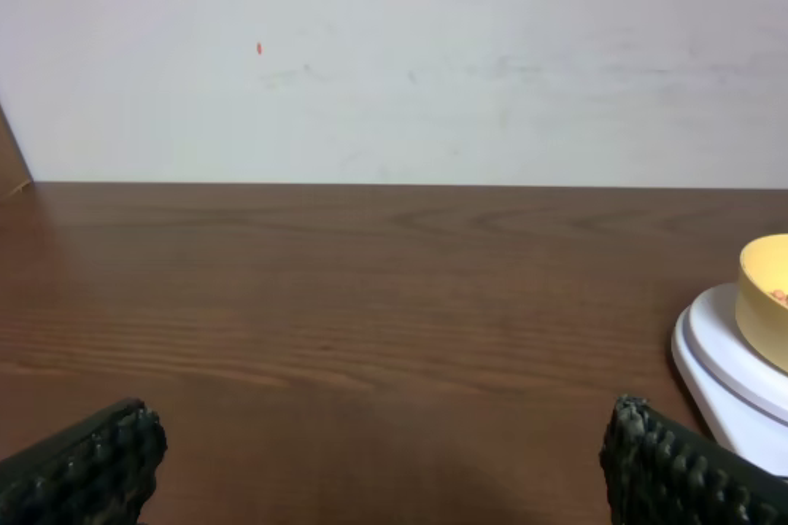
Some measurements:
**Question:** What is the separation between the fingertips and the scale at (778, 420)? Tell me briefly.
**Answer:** Measured at the fingertips, my distance to the scale at (778, 420) is 28.0 centimetres.

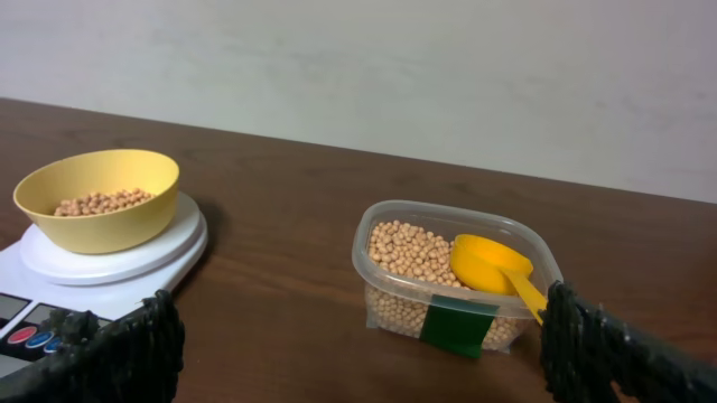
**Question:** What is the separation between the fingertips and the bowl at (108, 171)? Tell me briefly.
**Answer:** Measured at the fingertips, my distance to the bowl at (108, 171) is 35.0 centimetres.

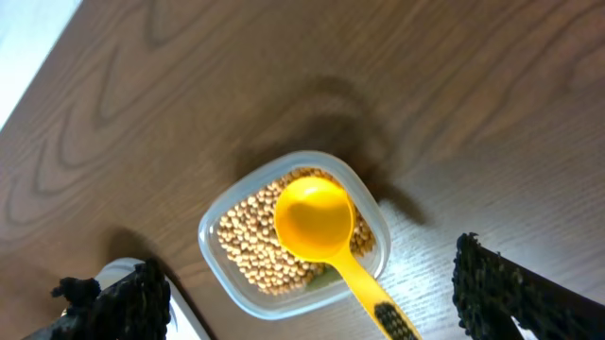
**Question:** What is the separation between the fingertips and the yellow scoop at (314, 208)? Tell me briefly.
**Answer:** Measured at the fingertips, my distance to the yellow scoop at (314, 208) is 15.6 centimetres.

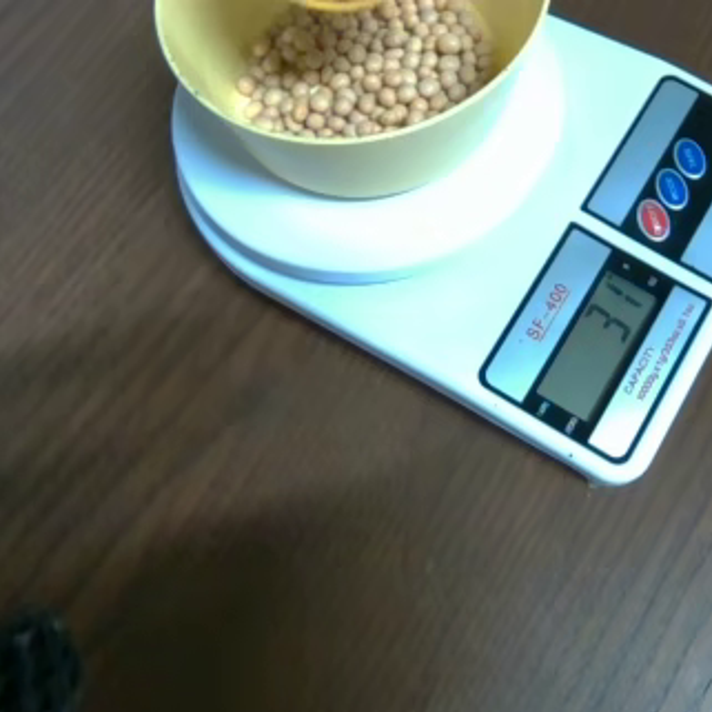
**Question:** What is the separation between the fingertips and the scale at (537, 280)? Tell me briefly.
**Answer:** Measured at the fingertips, my distance to the scale at (537, 280) is 17.4 centimetres.

